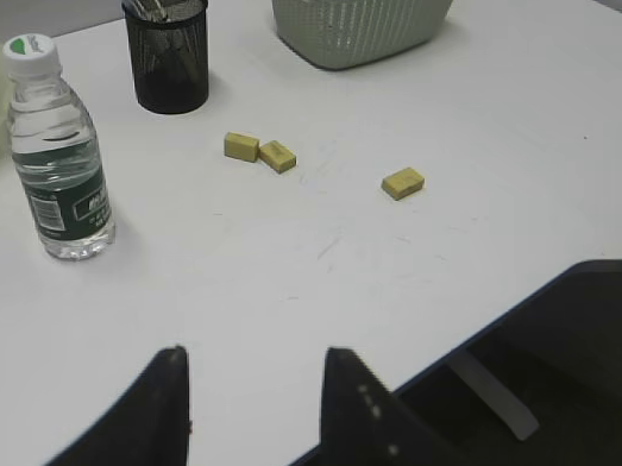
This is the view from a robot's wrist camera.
Moving the bottle near x=55, y=144 toward the yellow-tan eraser block near x=406, y=182: is that a move to the left or to the right in this view?
[A] right
[B] left
Answer: A
Would advancing the gripper 0.5 m along its pointing direction carry the fingertips beyond the point level with the bottle near x=55, y=144?
[A] Yes
[B] No
Answer: A
Determine whether a 0.16 m forward translation of the gripper leaves the fingertips short of the point level with the yellow-tan eraser block near x=406, y=182.
[A] Yes
[B] No
Answer: A
